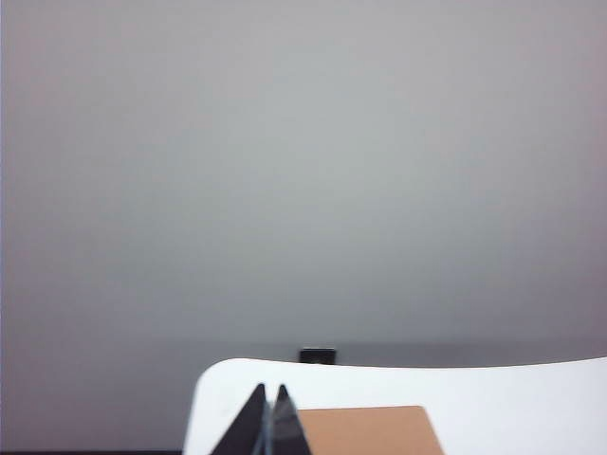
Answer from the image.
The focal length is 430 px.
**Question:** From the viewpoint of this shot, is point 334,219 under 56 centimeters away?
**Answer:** No.

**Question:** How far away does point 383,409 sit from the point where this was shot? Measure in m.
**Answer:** Seen from the camera, point 383,409 lies at a depth of 0.527 meters.

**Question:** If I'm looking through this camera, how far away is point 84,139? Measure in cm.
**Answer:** In this image, the depth of point 84,139 is roughly 77.3 centimeters.

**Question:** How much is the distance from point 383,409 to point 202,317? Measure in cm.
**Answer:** Going straight from point 383,409 to point 202,317 covers 55.5 centimeters.

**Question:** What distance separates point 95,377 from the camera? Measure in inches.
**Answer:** The distance between the lens and point 95,377 is 40.6 inches.

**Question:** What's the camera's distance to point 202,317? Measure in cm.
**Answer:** The distance from the camera to point 202,317 is 97.1 centimeters.

